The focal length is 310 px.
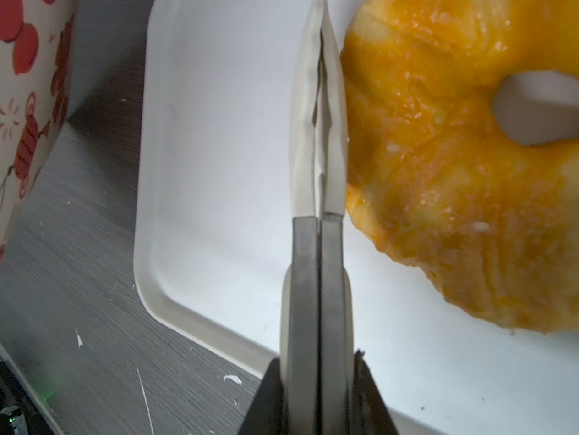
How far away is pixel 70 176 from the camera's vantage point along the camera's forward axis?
32.5 cm

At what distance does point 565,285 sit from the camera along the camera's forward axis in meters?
0.083

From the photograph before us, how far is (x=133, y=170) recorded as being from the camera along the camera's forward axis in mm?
263

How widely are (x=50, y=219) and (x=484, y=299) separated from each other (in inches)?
16.12

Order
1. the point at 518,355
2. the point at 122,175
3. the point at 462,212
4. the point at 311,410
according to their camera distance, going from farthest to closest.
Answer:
the point at 122,175 > the point at 518,355 > the point at 462,212 > the point at 311,410

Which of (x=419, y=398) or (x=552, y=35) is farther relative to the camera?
(x=419, y=398)

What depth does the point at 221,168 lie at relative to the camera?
204 millimetres

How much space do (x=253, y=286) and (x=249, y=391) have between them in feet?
0.212

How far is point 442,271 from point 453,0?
8.5 cm

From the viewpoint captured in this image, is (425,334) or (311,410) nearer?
(311,410)

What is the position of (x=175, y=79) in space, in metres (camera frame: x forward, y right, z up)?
(0.225, -0.081, 0.094)

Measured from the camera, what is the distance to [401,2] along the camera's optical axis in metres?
0.104

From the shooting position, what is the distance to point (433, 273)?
0.355 ft

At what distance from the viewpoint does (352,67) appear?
116mm

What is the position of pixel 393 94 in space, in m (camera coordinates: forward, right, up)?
(0.107, 0.038, 0.042)

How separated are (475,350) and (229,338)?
145 mm

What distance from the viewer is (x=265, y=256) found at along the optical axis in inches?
7.41

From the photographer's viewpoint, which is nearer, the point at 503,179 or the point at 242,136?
the point at 503,179

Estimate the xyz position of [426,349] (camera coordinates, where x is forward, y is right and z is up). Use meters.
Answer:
(0.139, 0.063, -0.056)

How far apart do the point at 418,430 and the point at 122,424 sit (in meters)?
0.263

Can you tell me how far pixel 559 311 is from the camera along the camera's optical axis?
0.086m

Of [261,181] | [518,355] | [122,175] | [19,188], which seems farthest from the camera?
[122,175]

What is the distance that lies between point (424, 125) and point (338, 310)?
0.219ft
